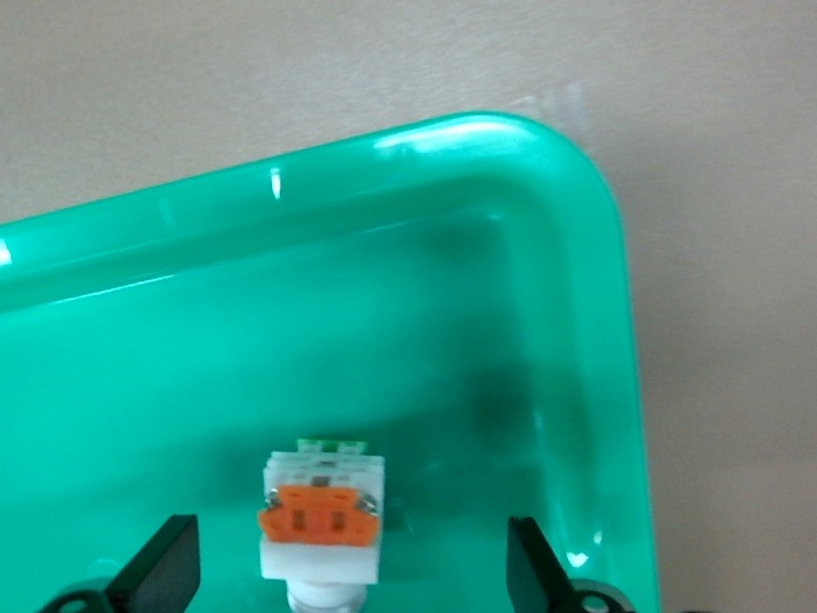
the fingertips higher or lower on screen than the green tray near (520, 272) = lower
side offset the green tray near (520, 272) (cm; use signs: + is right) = 5.0
